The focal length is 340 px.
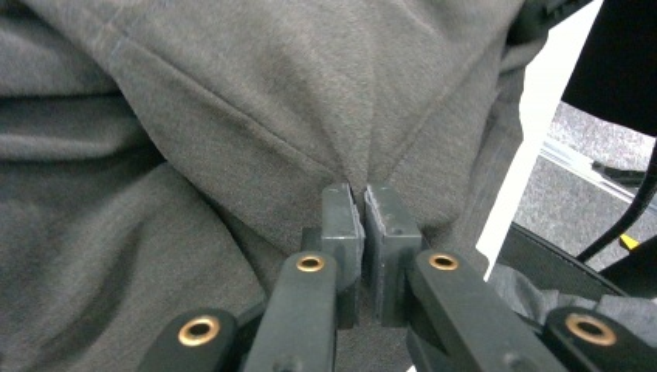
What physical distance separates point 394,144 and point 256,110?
51 millimetres

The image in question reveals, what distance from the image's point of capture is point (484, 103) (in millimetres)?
164

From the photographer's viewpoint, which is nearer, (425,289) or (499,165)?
(425,289)

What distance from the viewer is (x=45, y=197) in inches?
4.20

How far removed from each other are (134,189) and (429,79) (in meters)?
0.121

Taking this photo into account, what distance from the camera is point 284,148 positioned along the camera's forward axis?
107mm

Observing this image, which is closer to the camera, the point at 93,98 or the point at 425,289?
the point at 425,289

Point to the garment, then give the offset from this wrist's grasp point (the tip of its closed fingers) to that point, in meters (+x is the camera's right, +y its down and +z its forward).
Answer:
(233, 99), offset (-0.039, -0.032, -0.012)

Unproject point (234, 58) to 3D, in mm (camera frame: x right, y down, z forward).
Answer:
(-28, -39, 102)

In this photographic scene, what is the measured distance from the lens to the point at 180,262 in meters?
0.121

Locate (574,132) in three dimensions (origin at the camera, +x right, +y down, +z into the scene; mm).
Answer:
(806, -172, 1084)

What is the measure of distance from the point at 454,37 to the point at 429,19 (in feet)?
0.049

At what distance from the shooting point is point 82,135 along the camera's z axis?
4.56 inches

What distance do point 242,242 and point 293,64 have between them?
0.077 metres

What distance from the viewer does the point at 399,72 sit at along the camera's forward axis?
130 mm

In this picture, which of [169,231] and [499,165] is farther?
[499,165]

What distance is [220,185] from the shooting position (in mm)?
114

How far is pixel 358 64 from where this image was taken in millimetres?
113
